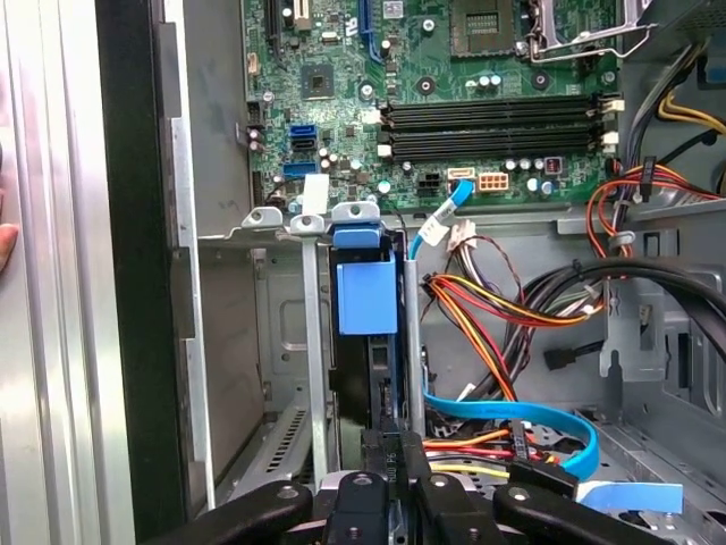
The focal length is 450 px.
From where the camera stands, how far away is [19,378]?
34.1cm

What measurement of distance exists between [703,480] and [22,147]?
0.485m

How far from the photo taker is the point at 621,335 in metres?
0.261

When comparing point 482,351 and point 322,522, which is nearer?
point 322,522

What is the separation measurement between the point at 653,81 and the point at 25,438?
528 mm

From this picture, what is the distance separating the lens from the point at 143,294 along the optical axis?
153 millimetres

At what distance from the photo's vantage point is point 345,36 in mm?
301

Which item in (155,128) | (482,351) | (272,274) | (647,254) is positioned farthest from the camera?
(272,274)

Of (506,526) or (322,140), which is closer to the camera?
(506,526)

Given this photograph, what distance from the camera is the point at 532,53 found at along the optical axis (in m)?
0.292

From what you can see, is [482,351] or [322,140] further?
[322,140]

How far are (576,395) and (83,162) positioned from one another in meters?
0.401

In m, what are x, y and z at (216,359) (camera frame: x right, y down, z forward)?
(-0.077, 0.042, 0.234)

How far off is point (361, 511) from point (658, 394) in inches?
9.78

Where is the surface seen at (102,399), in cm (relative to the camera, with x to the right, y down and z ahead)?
(-19.9, 9.2, 34.0)

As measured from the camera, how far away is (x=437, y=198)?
304mm

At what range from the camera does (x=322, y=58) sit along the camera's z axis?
302 millimetres

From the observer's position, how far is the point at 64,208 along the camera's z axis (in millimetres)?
333

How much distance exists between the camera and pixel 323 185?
0.808ft

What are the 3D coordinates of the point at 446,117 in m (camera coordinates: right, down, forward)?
(0.055, -0.106, 0.294)

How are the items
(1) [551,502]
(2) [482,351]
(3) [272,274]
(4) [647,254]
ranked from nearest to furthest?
1. (1) [551,502]
2. (2) [482,351]
3. (4) [647,254]
4. (3) [272,274]

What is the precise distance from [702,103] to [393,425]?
0.311 meters

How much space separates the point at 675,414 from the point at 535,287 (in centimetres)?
10.4
